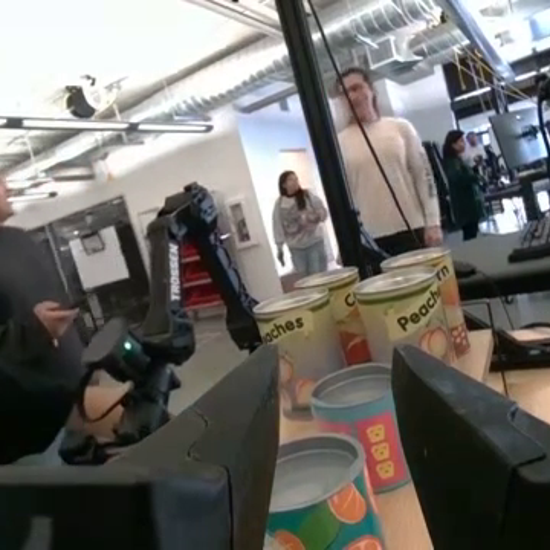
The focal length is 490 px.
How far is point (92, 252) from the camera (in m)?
5.124
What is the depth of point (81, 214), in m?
5.095
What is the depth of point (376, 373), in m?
0.325
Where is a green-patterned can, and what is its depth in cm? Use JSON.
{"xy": [321, 506], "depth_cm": 20.0}
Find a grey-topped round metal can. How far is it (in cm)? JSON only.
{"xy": [399, 297], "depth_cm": 36.4}
